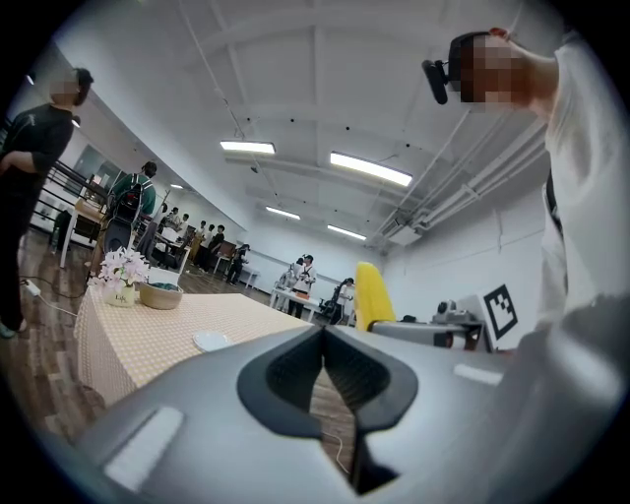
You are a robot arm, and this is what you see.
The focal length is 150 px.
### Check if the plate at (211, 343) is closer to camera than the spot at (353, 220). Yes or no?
yes

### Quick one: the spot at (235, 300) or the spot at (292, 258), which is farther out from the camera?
the spot at (292, 258)

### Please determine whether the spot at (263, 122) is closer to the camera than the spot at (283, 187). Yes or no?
yes

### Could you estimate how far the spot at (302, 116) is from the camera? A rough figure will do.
about 2.1 meters

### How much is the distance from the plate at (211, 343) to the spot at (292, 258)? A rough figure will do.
about 5.0 meters

